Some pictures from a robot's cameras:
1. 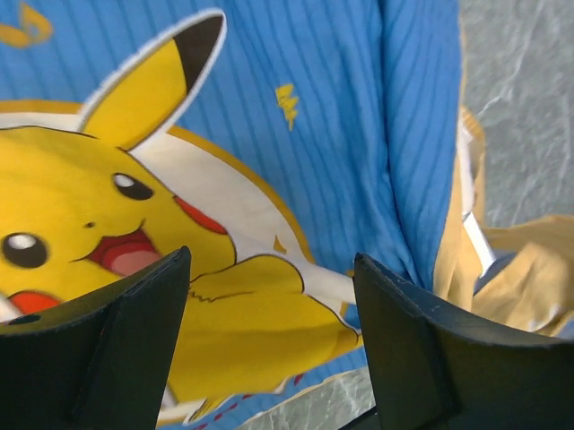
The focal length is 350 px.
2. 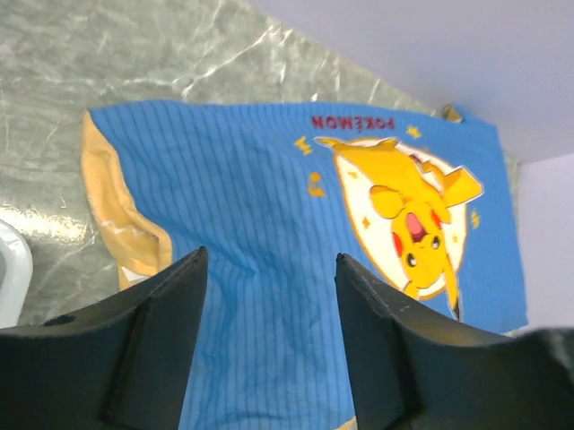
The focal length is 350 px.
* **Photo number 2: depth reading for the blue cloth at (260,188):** 382 millimeters
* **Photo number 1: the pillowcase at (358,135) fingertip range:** 117 millimeters
